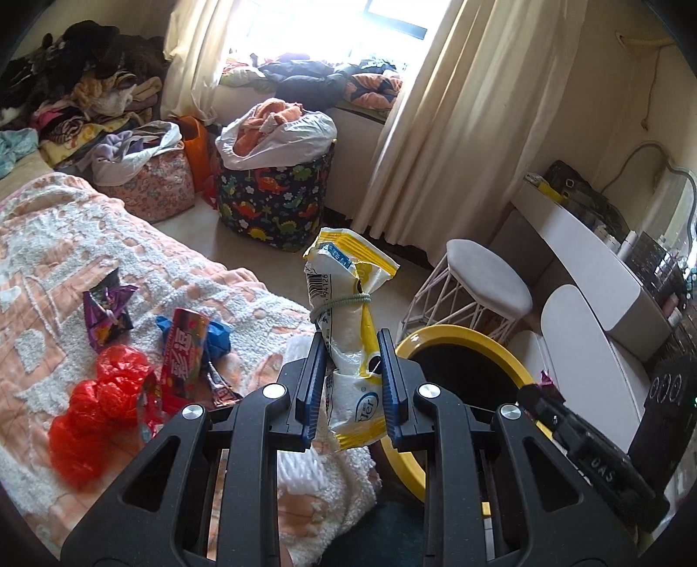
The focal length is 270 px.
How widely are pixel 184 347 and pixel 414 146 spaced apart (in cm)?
112.8

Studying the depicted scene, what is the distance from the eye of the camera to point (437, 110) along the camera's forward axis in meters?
0.927

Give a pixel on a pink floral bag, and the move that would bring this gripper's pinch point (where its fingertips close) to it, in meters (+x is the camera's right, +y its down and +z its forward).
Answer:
[147, 179], offset (-0.886, -0.471, 0.752)

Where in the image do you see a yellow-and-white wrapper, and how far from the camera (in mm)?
(348,305), 118 mm

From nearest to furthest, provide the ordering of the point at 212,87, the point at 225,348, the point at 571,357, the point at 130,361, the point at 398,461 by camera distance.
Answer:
1. the point at 130,361
2. the point at 398,461
3. the point at 225,348
4. the point at 571,357
5. the point at 212,87

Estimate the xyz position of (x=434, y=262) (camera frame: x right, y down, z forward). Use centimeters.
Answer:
(44.9, -8.0, 134.1)

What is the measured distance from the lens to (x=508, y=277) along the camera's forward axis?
30.67 inches

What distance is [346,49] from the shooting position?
4.771 ft

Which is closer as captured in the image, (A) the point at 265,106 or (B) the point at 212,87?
(A) the point at 265,106

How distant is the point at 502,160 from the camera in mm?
941

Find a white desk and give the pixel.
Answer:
(592, 257)

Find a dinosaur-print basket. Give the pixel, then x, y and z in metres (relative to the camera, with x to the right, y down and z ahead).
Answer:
(274, 196), at (-0.292, -0.320, 0.998)

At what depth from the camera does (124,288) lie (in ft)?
0.637

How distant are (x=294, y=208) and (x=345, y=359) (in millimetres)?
1039

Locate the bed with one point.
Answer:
[65,244]

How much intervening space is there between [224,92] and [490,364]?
5.766 ft

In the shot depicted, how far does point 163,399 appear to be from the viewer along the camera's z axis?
159 millimetres

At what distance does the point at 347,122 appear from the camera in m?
1.159

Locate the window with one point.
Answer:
[330, 22]

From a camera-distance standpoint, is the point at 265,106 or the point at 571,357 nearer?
the point at 571,357

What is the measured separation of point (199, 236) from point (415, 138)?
105.8cm

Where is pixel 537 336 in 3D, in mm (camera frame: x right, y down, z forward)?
(561, 176, 639)

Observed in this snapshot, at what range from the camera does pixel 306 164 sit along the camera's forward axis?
37.54 inches
